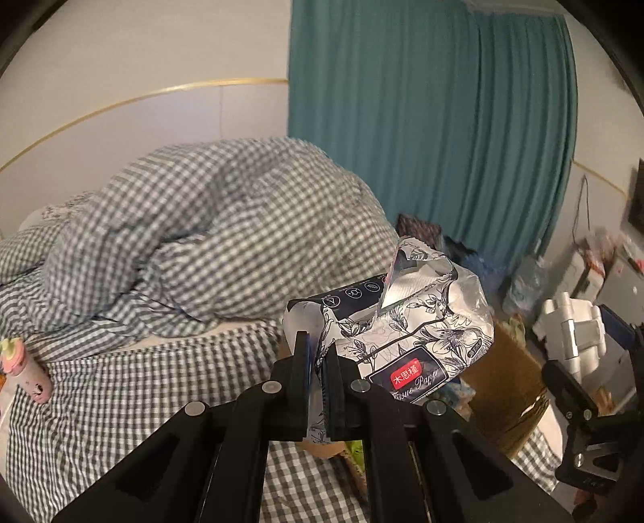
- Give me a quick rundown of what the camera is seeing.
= A black gripper is holding a shiny patterned packet with a red label over an open box. Behind it is a bed with rumpled checked bedding and a pink bottle on the left. A curtain hangs at the back, with assorted clutter on the right.
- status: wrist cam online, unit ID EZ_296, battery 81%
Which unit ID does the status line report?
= The reported unit ID is EZ_296.
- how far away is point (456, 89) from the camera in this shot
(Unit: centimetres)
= 128.0
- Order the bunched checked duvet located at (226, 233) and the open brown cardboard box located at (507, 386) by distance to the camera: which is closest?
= open brown cardboard box
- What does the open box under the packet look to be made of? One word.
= Cardboard
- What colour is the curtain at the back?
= Teal blue-green
